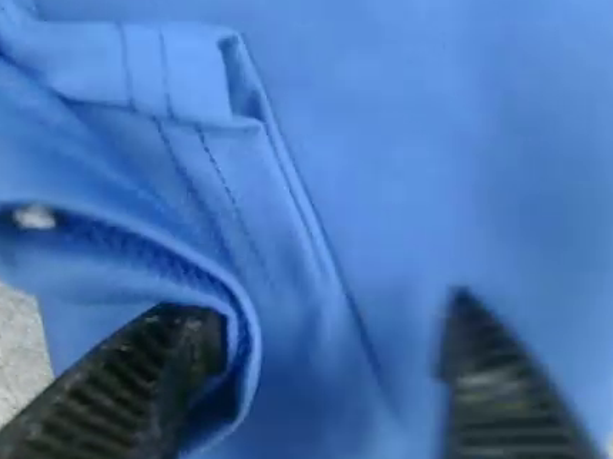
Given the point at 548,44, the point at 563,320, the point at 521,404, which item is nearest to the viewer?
the point at 521,404

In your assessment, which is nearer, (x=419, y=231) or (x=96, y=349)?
(x=96, y=349)

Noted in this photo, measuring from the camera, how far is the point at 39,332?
0.16 m

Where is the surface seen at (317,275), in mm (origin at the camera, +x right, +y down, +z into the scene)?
(2, 10, 138)

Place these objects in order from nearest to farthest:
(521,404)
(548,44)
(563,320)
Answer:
(521,404), (548,44), (563,320)

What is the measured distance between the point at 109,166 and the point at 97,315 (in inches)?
1.43

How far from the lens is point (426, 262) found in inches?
5.46

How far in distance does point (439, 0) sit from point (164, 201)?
0.214ft

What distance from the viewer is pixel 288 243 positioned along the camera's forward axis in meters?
0.14

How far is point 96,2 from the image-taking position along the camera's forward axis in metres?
0.12

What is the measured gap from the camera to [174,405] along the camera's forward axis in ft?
0.35

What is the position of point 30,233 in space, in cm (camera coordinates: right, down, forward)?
(-5.5, 0.1, 12.6)

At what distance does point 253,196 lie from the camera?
0.431 feet

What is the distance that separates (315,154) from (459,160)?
0.094 ft

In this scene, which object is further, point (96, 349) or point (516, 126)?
point (516, 126)

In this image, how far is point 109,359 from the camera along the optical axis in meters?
0.10

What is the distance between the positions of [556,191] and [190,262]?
74 mm

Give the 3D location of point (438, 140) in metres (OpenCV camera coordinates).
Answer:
(0.026, -0.018, 0.131)

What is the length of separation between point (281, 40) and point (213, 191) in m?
0.03

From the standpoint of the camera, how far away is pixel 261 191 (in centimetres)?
13.1

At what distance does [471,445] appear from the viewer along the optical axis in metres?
0.09
